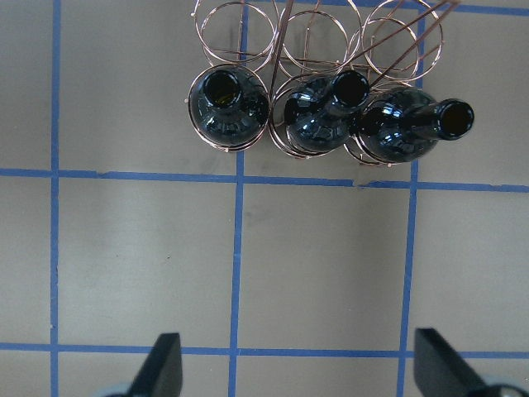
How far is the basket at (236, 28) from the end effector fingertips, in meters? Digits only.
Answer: 0.444
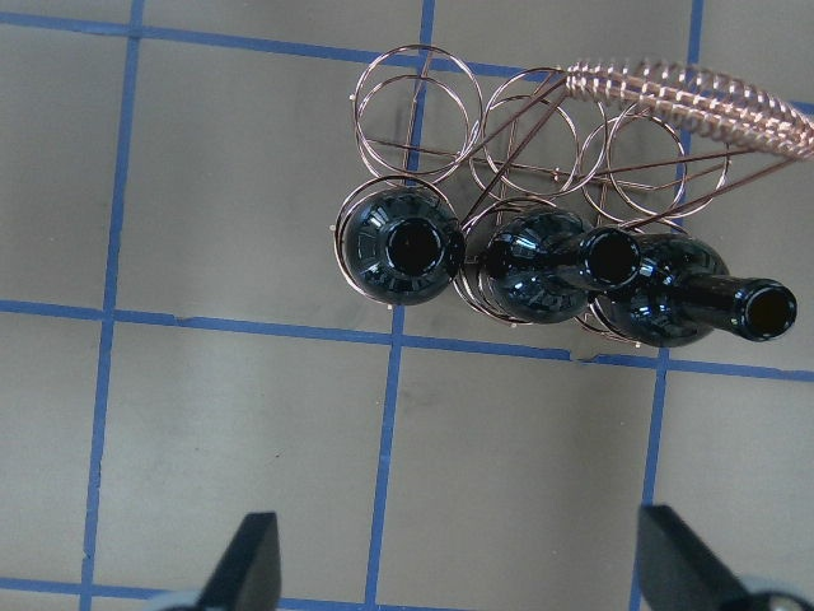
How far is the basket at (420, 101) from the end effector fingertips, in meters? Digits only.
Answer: 0.415
